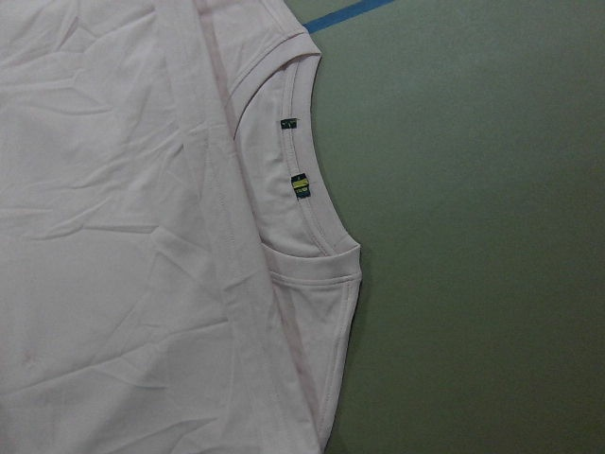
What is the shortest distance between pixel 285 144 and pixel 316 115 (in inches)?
1.27

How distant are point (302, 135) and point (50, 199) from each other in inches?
9.28

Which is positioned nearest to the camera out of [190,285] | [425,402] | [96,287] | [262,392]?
[425,402]

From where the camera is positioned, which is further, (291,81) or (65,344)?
(65,344)

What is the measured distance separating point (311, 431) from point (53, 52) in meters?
0.403

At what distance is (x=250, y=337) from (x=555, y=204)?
0.231 metres

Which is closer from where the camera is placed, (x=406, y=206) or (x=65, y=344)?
(x=406, y=206)

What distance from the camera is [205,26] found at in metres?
0.367

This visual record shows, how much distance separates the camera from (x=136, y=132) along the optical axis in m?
0.373

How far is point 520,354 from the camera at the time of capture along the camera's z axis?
0.281 meters

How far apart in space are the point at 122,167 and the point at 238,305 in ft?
0.516

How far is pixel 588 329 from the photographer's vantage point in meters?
0.273

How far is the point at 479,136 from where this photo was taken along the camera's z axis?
0.991ft

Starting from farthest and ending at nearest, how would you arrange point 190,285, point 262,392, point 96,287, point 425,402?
point 96,287 → point 190,285 → point 262,392 → point 425,402

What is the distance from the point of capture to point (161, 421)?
1.115 ft

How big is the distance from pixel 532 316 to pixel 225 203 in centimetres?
23.0

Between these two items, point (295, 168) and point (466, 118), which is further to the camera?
point (295, 168)

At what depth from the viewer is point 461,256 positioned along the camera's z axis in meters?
0.297

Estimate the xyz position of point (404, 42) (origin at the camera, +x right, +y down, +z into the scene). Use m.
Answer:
(0.074, -0.135, 0.323)

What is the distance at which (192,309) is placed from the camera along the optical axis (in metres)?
0.343

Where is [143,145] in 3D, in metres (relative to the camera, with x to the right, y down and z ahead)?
(-0.136, -0.068, 0.370)

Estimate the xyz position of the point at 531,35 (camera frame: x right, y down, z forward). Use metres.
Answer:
(0.157, -0.131, 0.300)

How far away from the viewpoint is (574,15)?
11.57 inches
